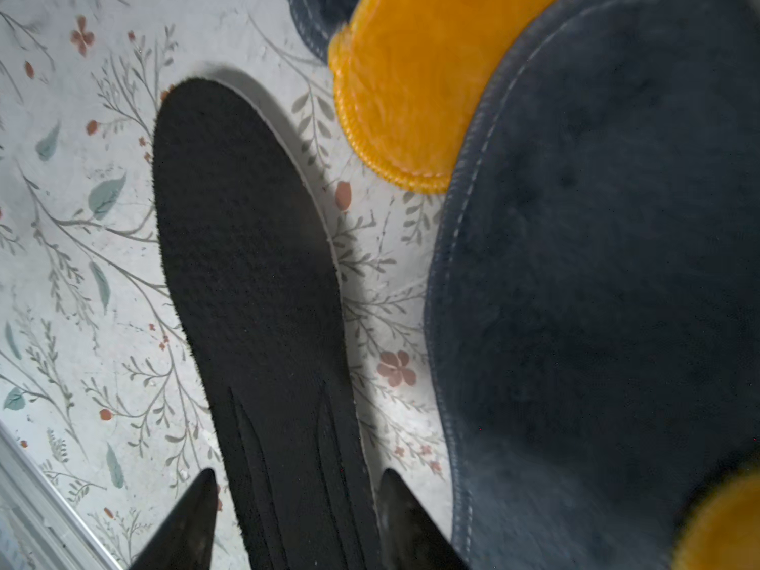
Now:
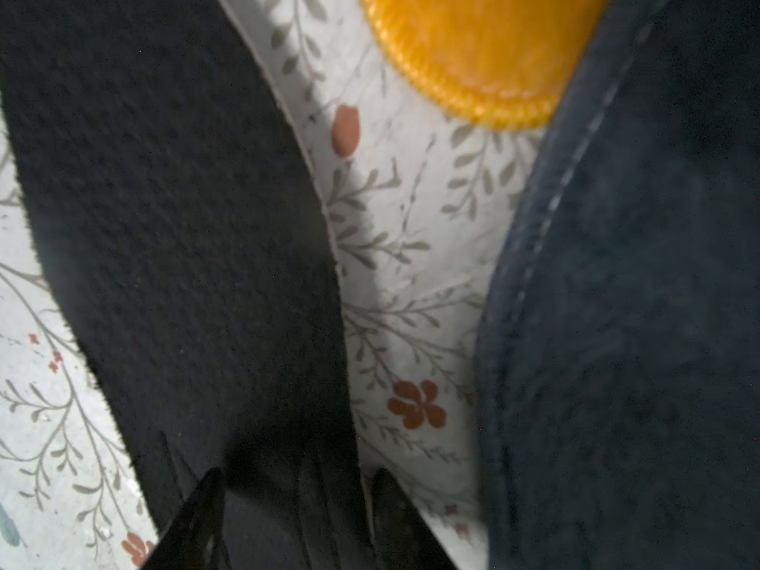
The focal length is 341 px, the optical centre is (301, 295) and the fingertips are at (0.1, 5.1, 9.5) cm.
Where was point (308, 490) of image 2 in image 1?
[325, 430]
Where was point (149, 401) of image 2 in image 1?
[223, 366]
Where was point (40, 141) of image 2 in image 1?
[172, 204]
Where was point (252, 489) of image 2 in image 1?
[286, 430]
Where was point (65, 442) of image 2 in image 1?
[164, 402]
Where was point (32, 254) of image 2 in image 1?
[160, 270]
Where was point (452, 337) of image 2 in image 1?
[414, 320]
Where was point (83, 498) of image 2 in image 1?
[172, 446]
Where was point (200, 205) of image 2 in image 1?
[260, 239]
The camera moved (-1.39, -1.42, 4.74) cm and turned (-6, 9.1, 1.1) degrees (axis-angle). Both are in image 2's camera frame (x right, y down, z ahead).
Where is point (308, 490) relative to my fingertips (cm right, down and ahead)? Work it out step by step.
Match in image 1: (325, 430)
Lens distortion: small
With the camera's turn undone = (325, 430) rotated by (6, -9.1, -1.1) degrees = (273, 390)
Disparity in y = 390 − 490 = -100 px
Pixels from centre = 390 − 295 = 95 px
Depth = (focal length × move down − pixels from centre × move ahead) ÷ disparity = (341 × (-1.42) − 95 × 4.74) ÷ (-100) = (-484.22 − 450.3) ÷ (-100) = -934.52 ÷ (-100) = 9.3 cm
Right of the camera ≈ 0.2 cm
Down from the camera ≈ 5.0 cm
Offset = (right, down, depth) − fingertips = (0.2, 5.0, 9.3) − (0.1, 5.1, 9.5) = (0.1, -0.1, -0.2) cm
Between the fingers? yes
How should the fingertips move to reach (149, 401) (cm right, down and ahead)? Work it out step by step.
Match in image 1: (223, 366)
Lens distortion: small
With the camera's turn undone = (223, 366) rotated by (6, -9.1, -1.1) degrees = (166, 334)
Disparity in y = 334 − 401 = -67 px
Pixels from centre = 334 − 295 = 39 px
Depth = (focal length × move down − pixels from centre × move ahead) ÷ disparity = (341 × (-1.42) − 39 × 4.74) ÷ (-67) = (-484.22 − 184.86) ÷ (-67) = -669.08 ÷ (-67) = 10.0 cm
Right of the camera ≈ -4.4 cm
Down from the camera ≈ 2.9 cm
Offset = (right, down, depth) − fingertips = (-4.4, 2.9, 10.0) − (0.1, 5.1, 9.5) = (-4.5, -2.2, 0.5) cm
Between the fingers? maybe
